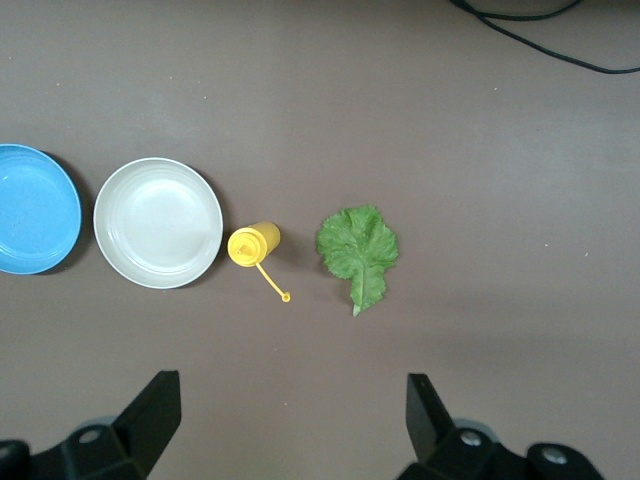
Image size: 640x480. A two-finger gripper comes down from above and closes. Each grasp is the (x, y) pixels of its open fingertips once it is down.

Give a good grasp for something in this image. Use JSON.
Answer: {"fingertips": [[245, 271], [276, 259]]}

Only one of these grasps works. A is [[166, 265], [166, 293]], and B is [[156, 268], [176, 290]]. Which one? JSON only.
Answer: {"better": "A", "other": "slips"}

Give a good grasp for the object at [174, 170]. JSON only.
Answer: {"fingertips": [[200, 236], [231, 242]]}

